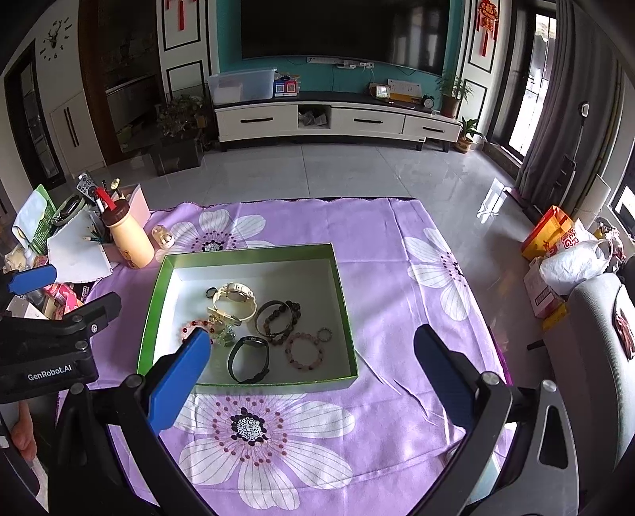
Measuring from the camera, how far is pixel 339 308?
34.7 cm

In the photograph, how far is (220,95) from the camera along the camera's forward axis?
1.355 m

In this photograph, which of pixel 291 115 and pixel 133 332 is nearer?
pixel 133 332

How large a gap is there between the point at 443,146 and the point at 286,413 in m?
2.424

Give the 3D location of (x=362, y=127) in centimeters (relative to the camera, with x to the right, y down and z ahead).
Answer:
(38.0, -101.1, 166.6)

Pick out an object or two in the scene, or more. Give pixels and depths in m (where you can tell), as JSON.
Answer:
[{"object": "green-walled box", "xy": [253, 251], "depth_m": 0.364}, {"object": "black band", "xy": [247, 359]}, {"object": "cream watch", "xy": [235, 299], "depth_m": 0.378}, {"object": "pink bead bracelet", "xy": [304, 351]}, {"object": "brown cap", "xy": [116, 213], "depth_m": 0.327}]

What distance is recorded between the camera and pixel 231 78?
1.258 meters

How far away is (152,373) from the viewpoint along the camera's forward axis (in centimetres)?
6.9

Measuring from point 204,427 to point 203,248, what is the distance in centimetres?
33.6

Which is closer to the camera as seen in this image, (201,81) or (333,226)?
(333,226)

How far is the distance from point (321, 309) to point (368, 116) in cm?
172.8

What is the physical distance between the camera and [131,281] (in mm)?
394

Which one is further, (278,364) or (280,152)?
(280,152)

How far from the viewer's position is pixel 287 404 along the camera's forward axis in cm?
28.2

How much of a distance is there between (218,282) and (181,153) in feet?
4.976

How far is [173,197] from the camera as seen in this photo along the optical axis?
1.333 metres

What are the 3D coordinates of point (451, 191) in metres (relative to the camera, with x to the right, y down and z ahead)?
(0.977, -0.476, 1.484)

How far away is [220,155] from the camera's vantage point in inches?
65.88
